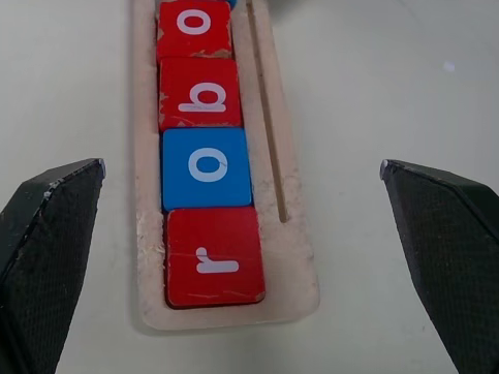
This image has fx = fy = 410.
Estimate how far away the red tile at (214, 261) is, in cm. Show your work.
True span ≈ 3.0 cm
Endpoints: (212, 209), (216, 304)
Span in the image = √((216 − 212)² + (304 − 209)²) = 95 px
Distance from the camera = focal length × true span ÷ span in the image = 410 × 3.0 ÷ 95 = 12.9 cm
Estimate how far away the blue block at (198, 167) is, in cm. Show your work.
True span ≈ 3.0 cm
Endpoints: (162, 170), (248, 165)
Span in the image = √((248 − 162)² + (170 − 165)²) = 86 px
Distance from the camera = focal length × true span ÷ span in the image = 410 × 3.0 ÷ 86 = 14.3 cm
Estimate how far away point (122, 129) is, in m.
0.163
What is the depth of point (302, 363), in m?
0.126
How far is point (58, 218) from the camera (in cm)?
7.4
